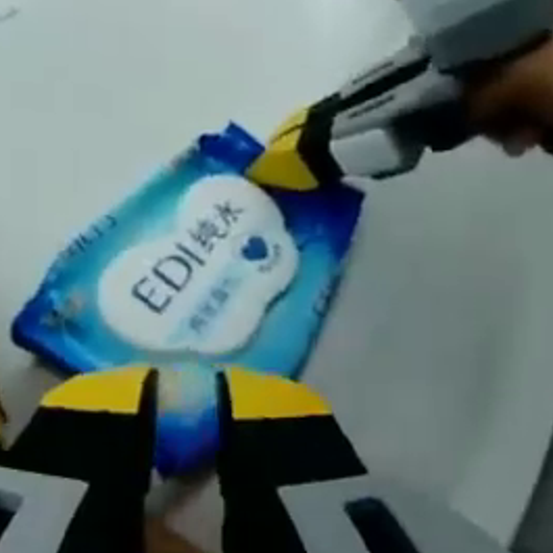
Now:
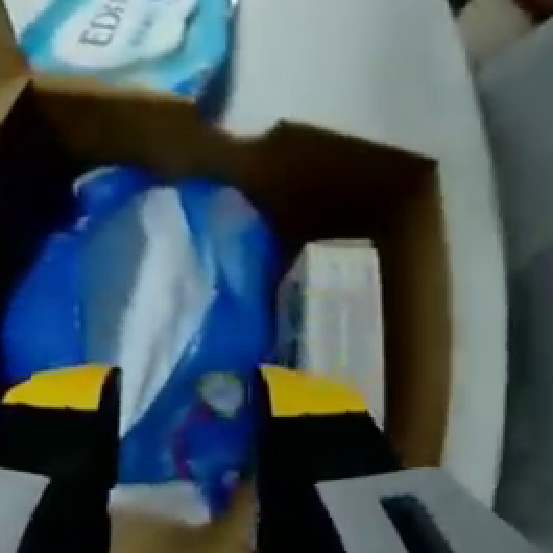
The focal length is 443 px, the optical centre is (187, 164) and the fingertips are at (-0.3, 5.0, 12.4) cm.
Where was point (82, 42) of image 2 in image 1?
[133, 296]
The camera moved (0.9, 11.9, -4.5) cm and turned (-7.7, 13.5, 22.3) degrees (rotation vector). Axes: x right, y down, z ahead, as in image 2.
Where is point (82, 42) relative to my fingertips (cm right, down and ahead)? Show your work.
In image 1: (133, 296)
Lens distortion: small
With the camera's turn undone = (133, 296) rotated by (7.7, -13.5, -22.3) degrees = (73, 270)
Shift in y = 270 - 42 = 228 px
Pixels from centre = 270 - 164 = 106 px
Depth = (focal length * move down - pixels from centre * move ahead) / shift = (443 * 11.9 - 106 * (-4.5)) / 228 = (5271.7 - (-477)) / 228 = 5748.7 / 228 = 25.2 cm
Right of the camera ≈ -6.3 cm
Down from the camera ≈ -7.2 cm
Offset = (right, down, depth) - fingertips = (-6.3, -7.2, 25.2) - (-0.3, 5.0, 12.4) = (-6.0, -12.2, 12.8) cm
Between the fingers? no
